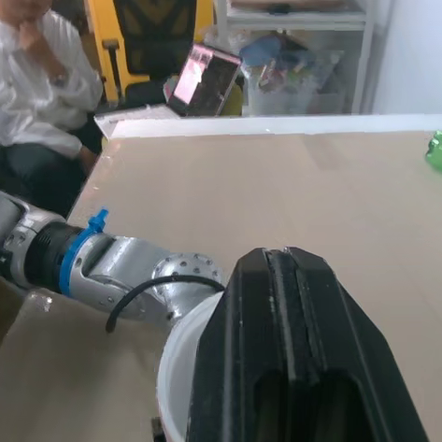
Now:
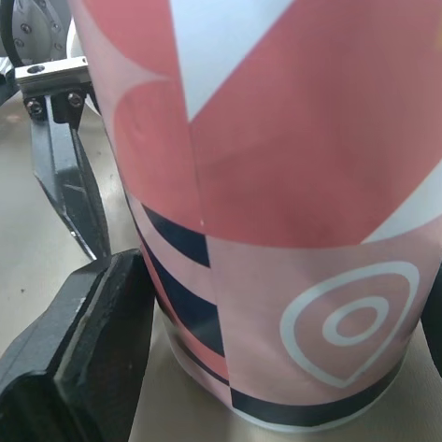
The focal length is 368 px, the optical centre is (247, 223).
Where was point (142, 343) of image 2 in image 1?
on the gripper
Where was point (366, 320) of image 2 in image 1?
out of view
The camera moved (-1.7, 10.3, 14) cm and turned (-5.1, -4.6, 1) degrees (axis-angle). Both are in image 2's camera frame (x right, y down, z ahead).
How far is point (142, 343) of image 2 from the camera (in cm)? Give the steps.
Match in image 1: it moves with the camera, so can't triangulate
Estimated depth ≈ 8.0 cm
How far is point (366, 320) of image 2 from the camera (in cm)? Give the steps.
Match in image 1: out of view, so can't triangulate
Estimated depth ≈ 6.2 cm
